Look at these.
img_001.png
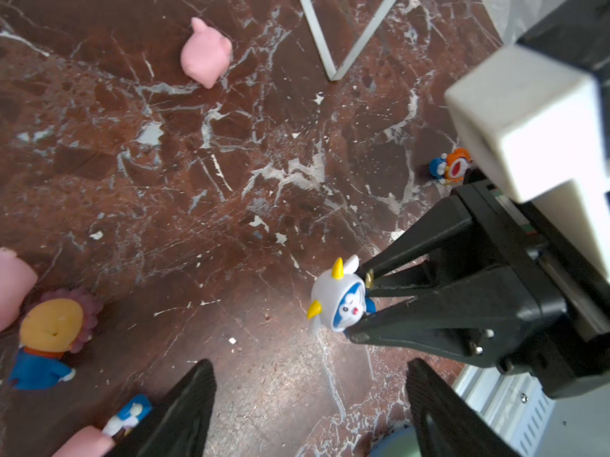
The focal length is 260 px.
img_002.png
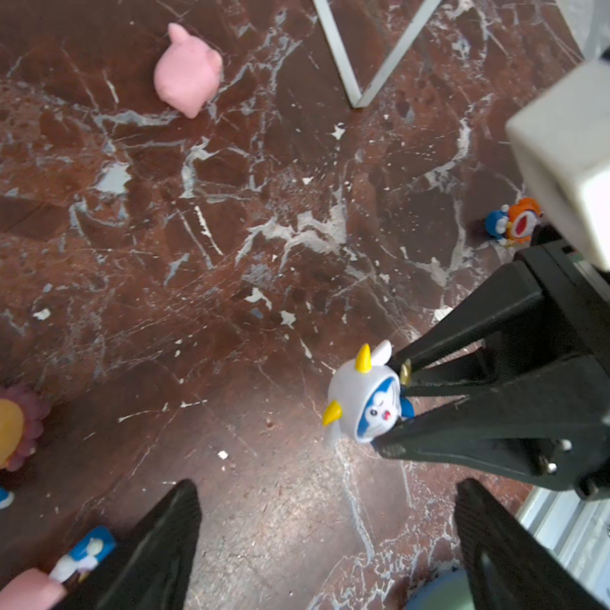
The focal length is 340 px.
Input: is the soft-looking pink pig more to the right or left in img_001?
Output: left
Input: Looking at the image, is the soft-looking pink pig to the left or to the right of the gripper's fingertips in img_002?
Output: left
